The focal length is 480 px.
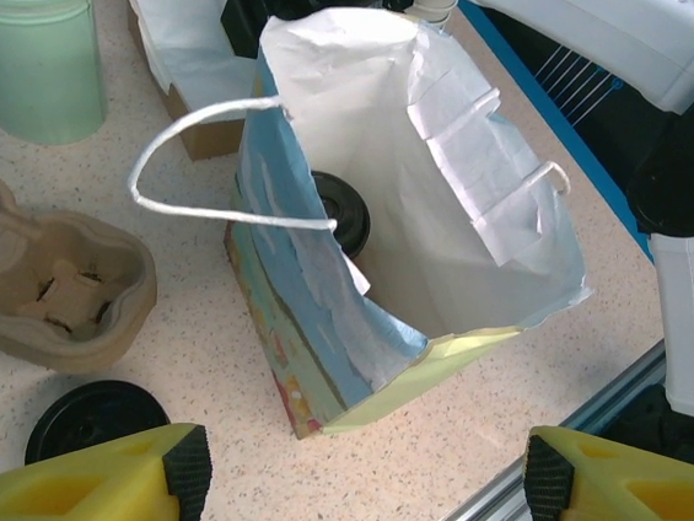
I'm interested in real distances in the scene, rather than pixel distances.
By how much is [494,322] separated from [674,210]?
5.66 inches

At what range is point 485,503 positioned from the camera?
449 mm

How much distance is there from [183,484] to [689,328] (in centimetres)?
42.3

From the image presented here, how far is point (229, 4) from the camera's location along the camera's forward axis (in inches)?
17.87

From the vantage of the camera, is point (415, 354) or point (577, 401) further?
point (577, 401)

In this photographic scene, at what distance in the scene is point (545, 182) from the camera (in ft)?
0.917

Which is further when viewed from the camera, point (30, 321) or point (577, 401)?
point (577, 401)

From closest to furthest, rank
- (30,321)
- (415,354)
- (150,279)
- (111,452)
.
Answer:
(111,452), (415,354), (30,321), (150,279)

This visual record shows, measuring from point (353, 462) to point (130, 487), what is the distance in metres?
0.395

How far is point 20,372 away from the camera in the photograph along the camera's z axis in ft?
1.243

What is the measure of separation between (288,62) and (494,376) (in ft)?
1.264

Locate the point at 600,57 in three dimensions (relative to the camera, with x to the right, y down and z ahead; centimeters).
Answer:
(16.6, -13.4, 31.1)

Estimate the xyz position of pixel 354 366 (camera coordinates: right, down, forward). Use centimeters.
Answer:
(0.4, 5.9, 26.6)

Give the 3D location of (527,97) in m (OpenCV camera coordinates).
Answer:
(0.296, -0.267, 0.781)

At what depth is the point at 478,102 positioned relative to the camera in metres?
0.308

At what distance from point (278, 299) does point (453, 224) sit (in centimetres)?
13.5

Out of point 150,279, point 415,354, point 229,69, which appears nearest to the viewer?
point 415,354

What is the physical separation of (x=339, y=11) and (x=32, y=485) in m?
0.293

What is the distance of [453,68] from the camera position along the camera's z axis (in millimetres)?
317

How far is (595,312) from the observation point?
2.003 ft

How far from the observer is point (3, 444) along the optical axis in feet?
1.164

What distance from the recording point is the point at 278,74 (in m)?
0.311

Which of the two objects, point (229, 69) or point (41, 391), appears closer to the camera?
point (41, 391)
